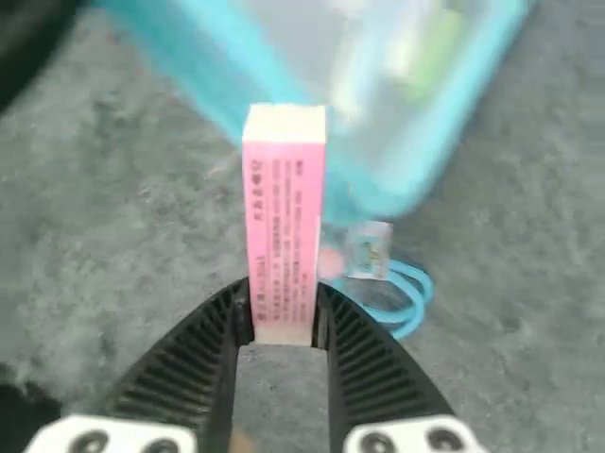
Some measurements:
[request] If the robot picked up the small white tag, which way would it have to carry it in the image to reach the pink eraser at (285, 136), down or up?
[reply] up
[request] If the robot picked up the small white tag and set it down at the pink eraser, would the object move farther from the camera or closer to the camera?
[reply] closer
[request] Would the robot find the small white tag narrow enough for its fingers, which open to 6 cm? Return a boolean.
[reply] true
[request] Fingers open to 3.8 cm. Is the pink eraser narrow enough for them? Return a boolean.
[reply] true
